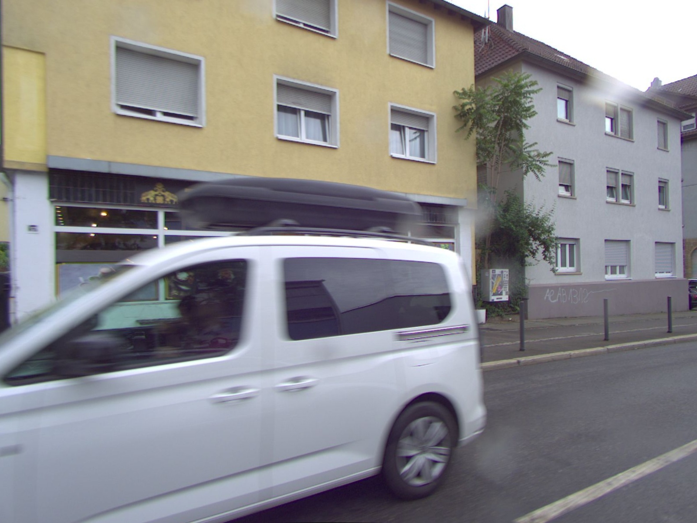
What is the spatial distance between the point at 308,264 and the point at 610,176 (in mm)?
20768

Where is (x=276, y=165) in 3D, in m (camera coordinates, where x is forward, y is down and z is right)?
(10.32, -2.22, -1.74)

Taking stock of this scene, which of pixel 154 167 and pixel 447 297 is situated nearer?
pixel 447 297

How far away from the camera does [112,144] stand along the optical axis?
839 cm

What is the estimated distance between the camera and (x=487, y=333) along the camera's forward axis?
3474mm

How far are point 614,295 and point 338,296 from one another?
1995cm

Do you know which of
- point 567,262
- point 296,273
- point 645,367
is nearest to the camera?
point 296,273

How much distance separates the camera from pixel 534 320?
13836mm

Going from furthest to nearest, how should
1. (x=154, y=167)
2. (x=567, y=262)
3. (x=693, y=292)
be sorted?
1. (x=693, y=292)
2. (x=567, y=262)
3. (x=154, y=167)

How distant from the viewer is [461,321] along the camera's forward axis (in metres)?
3.29

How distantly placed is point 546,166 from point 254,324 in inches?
633

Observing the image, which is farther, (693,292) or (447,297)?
(693,292)

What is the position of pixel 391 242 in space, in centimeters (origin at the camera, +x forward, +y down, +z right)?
(315, -13, 31)

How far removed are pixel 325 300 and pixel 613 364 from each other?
674 centimetres

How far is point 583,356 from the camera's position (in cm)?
809

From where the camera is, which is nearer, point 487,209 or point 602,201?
point 487,209

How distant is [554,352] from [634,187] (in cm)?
1609

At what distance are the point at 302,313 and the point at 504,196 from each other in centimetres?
1492

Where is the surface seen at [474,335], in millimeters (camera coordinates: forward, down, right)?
(3345, 553, 969)

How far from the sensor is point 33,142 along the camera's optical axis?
767cm

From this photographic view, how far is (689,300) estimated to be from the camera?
24.2 m

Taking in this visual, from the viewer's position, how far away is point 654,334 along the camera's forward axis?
10.5 m

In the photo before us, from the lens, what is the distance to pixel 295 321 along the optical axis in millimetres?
2996
